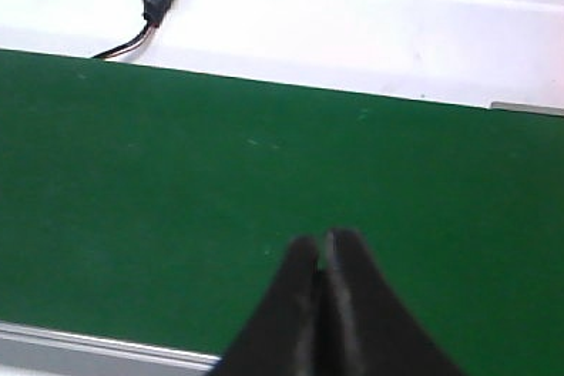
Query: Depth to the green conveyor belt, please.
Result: ~342 millimeters
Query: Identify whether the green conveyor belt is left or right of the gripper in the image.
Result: Left
